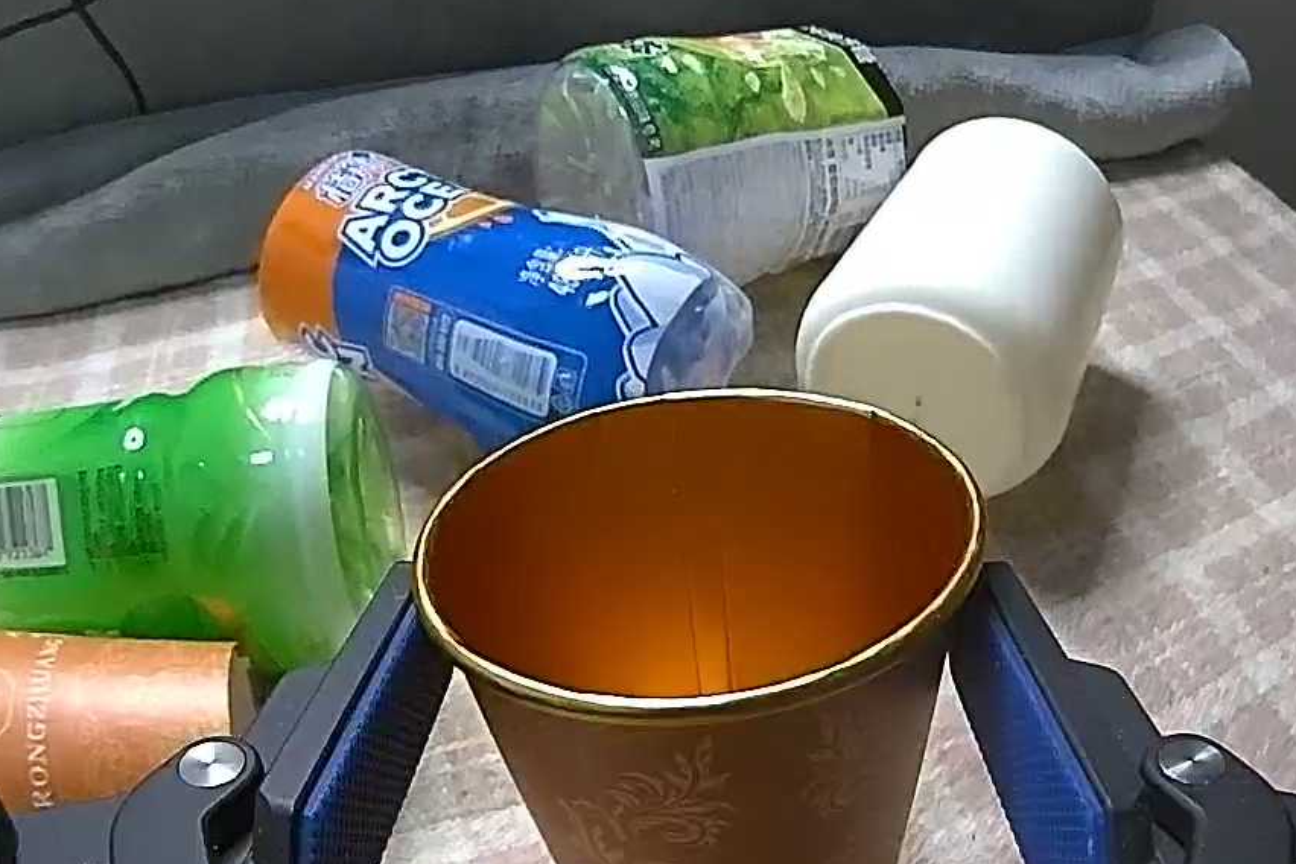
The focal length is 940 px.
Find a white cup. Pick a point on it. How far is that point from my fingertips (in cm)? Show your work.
Where the fingertips would meet: at (702, 579), depth ≈ 13.1 cm
White cup: at (966, 298), depth ≈ 19.9 cm
Ahead = object depth − fingertip depth = 19.9 − 13.1 = 6.8 cm
Right of the fingertips ≈ 5.7 cm
Down from the fingertips ≈ -4.3 cm
Straight-line distance = √(ahead² + right² + down²) = √(6.8² + 5.7² + (-4.3)²) = 9.9 cm
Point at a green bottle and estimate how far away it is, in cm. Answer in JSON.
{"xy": [160, 511], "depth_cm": 15.2}
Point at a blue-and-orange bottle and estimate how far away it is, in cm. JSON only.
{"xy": [495, 314], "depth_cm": 20.7}
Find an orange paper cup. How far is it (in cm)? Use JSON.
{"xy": [723, 740], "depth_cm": 8.5}
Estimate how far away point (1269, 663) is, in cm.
19.0
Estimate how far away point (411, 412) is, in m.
0.26
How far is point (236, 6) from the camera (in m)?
0.29
